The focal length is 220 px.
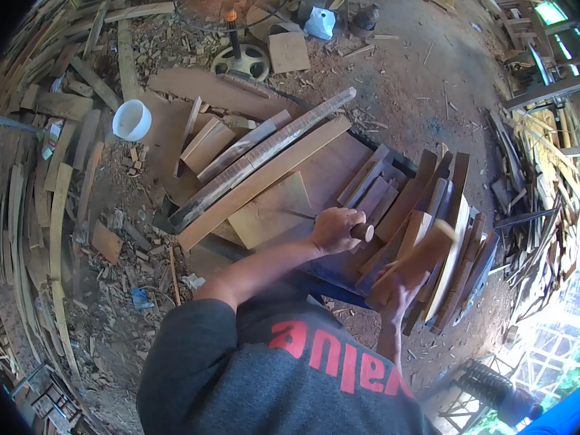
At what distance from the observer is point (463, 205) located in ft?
1.820

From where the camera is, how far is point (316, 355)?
209 mm

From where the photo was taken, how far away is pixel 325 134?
590mm

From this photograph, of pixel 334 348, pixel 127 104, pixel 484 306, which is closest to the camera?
pixel 334 348

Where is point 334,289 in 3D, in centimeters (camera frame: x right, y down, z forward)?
(13.4, 21.9, 64.1)

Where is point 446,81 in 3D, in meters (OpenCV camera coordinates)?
(1.471, -1.312, 1.432)

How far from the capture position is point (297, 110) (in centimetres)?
59.2

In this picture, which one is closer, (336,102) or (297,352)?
(297,352)

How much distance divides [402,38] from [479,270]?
2.016 metres

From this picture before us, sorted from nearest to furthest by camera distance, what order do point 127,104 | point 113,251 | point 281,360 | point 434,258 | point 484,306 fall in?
point 281,360, point 434,258, point 127,104, point 113,251, point 484,306

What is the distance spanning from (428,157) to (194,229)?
768 mm

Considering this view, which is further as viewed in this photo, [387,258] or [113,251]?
[113,251]

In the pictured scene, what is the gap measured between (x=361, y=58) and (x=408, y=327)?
1.701 metres

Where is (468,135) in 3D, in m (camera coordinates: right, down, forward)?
(1.602, -0.749, 1.437)

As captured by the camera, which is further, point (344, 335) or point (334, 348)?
point (344, 335)

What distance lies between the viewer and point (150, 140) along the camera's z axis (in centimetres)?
56.5

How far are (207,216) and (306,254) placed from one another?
30.2cm

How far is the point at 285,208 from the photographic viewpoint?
58.3 cm

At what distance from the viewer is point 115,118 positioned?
0.456m

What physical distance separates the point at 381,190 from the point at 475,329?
2.341 m

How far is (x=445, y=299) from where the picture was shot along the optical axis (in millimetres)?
587

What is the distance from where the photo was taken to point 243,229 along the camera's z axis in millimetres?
575

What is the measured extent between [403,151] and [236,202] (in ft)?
4.209
